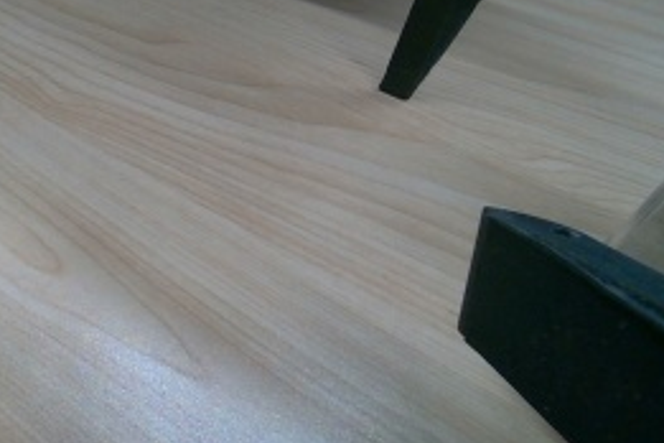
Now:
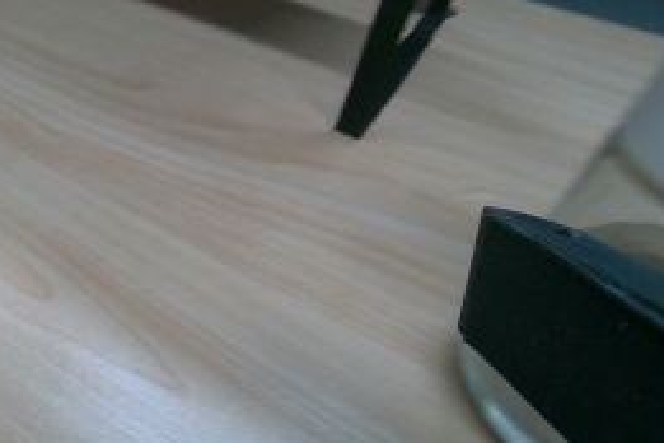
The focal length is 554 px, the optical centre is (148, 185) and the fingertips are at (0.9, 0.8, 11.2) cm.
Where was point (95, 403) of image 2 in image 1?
[110, 394]
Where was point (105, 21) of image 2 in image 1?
out of view
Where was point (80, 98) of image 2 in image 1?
[97, 53]
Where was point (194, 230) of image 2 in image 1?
[221, 201]
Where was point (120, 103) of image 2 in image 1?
[142, 59]
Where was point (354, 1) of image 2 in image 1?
out of view
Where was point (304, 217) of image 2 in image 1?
[344, 189]
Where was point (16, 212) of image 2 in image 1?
[25, 176]
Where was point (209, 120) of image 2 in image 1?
[239, 80]
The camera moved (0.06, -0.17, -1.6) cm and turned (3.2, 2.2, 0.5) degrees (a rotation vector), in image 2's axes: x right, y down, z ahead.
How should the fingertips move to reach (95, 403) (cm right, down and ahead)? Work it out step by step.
Same point in image 1: (110, 394)
Lens distortion: small
With the camera's turn undone = (110, 394) rotated by (-3.2, -2.2, -0.5) degrees = (89, 431)
Parallax in y = 431 − 403 = 28 px
Pixels from centre = 431 − 185 = 246 px
Depth = (focal length × move down − pixels from centre × move ahead) ÷ parallax = (554 × (-0.17) − 246 × (-1.6)) ÷ 28 = (-94.18 − (-393.6)) ÷ 28 = 299.42 ÷ 28 = 10.7 cm
Right of the camera = (x − centre x) × depth ÷ focal length = (95 − 148) × 10.7 ÷ 554 = -1.0 cm
Down from the camera = (y − centre y) × depth ÷ focal length = (403 − 185) × 10.7 ÷ 554 = 4.2 cm
From the fingertips = (right, down, depth) − fingertips = (-1.0, 4.2, 10.7) − (0.9, 0.8, 11.2) = (-1.9, 3.4, -0.5) cm
Between the fingers? no
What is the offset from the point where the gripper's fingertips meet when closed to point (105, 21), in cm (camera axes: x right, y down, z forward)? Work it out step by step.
Same point in image 1: out of view, so can't triangulate
Depth ≈ 24.8 cm
Right of the camera = (x − centre x) × depth ÷ focal length = (105 − 148) × 24.8 ÷ 554 = -1.9 cm
Down from the camera = (y − centre y) × depth ÷ focal length = (21 − 185) × 24.8 ÷ 554 = -7.3 cm
From the fingertips = (right, down, depth) − fingertips = (-1.9, -7.3, 24.8) − (0.9, 0.8, 11.2) = (-2.8, -8.1, 13.6) cm
Between the fingers? no
